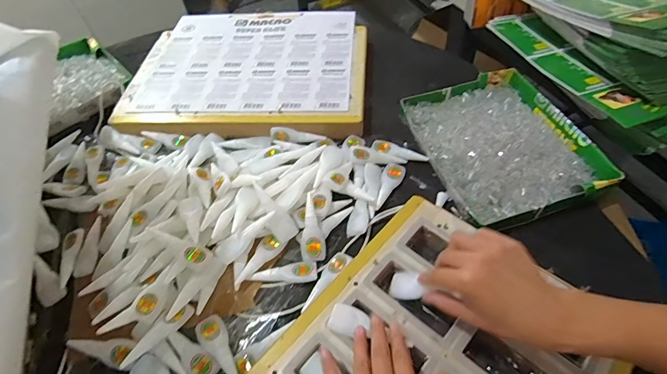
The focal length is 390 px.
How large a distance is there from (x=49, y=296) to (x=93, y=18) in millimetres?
2184

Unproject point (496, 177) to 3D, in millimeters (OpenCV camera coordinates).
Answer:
(224, -13, 533)

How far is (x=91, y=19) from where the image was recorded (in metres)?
2.13

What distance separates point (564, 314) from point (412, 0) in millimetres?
2283

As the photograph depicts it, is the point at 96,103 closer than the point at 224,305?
No

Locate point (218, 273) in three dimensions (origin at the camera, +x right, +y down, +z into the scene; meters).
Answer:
(-0.137, 0.103, 0.464)

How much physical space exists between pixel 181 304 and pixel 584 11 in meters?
0.67

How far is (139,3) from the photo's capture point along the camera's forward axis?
84.74 inches

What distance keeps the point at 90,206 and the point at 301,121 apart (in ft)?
1.08

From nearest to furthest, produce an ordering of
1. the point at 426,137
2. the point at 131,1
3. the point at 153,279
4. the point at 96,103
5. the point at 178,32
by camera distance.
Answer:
1. the point at 153,279
2. the point at 426,137
3. the point at 96,103
4. the point at 178,32
5. the point at 131,1

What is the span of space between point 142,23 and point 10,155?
213.5cm

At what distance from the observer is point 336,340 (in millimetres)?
399

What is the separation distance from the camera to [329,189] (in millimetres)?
529

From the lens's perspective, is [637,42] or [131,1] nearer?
[637,42]

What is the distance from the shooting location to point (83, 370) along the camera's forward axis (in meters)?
0.43

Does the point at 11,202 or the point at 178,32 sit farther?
the point at 178,32

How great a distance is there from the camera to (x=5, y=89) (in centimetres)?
47.2

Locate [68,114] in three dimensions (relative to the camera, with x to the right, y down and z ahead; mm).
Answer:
(-459, -125, 672)

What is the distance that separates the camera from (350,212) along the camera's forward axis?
1.727ft

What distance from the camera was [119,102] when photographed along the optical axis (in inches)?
26.22

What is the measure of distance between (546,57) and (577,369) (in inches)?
18.47

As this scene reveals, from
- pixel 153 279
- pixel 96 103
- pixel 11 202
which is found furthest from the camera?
pixel 96 103

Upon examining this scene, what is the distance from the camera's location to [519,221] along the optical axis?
498 millimetres
